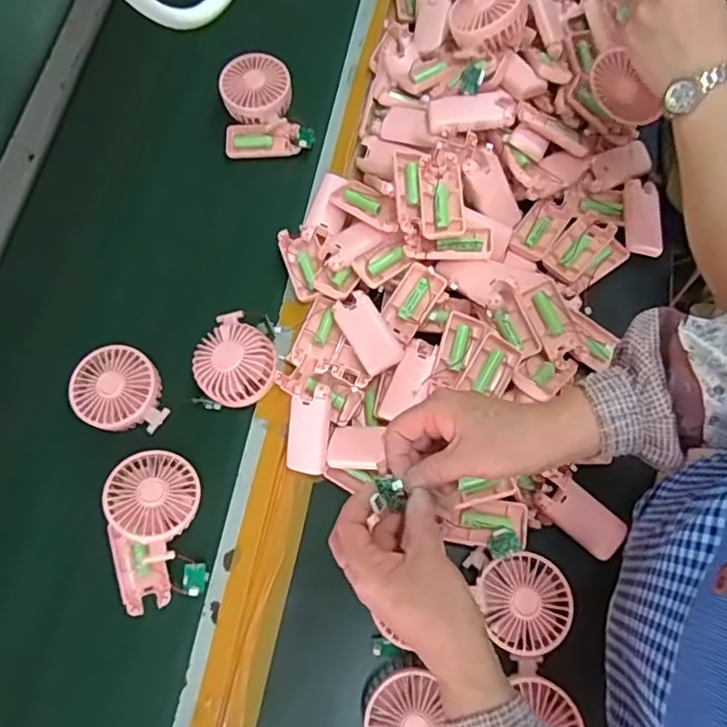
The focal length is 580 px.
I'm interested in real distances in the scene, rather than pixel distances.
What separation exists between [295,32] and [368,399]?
78.5cm

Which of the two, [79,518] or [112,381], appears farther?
[79,518]

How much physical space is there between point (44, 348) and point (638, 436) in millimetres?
748

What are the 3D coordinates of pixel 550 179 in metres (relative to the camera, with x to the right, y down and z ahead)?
(0.213, -0.209, 0.662)

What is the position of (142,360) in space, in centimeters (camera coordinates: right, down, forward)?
(-23.9, -0.3, 62.8)

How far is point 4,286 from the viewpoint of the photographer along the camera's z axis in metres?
0.770

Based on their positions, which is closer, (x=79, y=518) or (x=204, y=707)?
(x=204, y=707)

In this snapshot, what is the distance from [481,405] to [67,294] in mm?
659

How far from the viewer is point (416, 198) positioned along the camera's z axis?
0.642m

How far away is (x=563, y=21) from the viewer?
0.753m

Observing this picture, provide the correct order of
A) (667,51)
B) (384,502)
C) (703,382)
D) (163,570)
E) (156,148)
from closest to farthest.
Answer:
(703,382), (384,502), (667,51), (163,570), (156,148)

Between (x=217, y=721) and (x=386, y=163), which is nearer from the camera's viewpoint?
(x=217, y=721)

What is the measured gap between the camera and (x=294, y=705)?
56.8cm

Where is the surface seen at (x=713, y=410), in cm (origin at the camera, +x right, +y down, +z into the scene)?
(21.0, 2.8, 34.9)

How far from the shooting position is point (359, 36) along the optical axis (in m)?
0.790

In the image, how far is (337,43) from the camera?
1.058 m

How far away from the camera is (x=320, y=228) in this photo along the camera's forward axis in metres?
0.684

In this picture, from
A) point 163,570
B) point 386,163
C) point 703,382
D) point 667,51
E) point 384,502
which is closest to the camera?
point 703,382

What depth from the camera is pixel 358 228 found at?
2.195 feet

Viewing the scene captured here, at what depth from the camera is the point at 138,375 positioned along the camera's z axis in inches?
24.49

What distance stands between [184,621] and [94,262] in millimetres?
492

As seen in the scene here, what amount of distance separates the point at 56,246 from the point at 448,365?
561 mm

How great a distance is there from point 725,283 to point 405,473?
37.6cm
